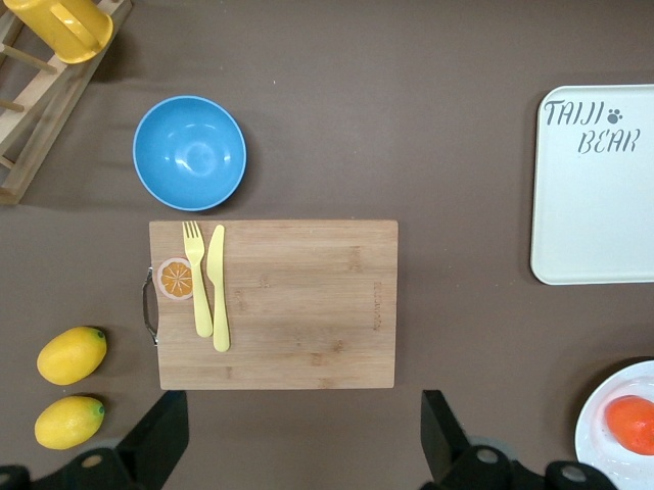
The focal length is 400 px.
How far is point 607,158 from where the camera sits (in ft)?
1.736

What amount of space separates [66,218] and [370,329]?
438 mm

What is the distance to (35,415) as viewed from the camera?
0.568 metres

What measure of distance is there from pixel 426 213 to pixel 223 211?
0.275 m

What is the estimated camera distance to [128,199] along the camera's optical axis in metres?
0.529

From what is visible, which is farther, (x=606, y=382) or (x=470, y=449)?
(x=606, y=382)

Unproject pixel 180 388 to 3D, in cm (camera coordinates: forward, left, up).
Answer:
(55.4, 21.1, -19.6)

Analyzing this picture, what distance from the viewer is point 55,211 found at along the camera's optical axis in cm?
53.0

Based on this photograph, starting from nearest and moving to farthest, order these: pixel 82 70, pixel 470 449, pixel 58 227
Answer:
pixel 470 449, pixel 82 70, pixel 58 227

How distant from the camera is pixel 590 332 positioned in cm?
56.6

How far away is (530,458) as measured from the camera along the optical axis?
0.593 metres

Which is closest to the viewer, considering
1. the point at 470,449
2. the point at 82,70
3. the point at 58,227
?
the point at 470,449

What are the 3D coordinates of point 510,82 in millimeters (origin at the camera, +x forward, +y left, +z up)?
(516, -236, 220)

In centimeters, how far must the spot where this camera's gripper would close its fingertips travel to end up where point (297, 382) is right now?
41.1

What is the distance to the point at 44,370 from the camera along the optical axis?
502 mm

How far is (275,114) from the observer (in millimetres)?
517

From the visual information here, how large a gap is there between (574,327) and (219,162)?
546 mm

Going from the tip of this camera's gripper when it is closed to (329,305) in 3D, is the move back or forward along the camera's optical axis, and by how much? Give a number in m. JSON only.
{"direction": "forward", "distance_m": 0.375}

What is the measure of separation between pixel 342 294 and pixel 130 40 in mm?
428

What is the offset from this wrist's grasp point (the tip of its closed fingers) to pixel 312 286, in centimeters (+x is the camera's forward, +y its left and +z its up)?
(37.1, 1.4, 1.2)

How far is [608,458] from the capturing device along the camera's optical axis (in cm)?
58.4

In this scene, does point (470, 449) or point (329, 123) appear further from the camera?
point (329, 123)

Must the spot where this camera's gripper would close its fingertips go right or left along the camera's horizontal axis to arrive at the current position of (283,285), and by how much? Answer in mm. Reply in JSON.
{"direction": "left", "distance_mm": 52}

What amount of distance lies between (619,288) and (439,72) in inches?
15.53

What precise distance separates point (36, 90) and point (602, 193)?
0.727 meters

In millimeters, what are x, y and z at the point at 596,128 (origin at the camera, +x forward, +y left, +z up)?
(523, -355, 162)

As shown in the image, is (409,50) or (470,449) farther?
(409,50)
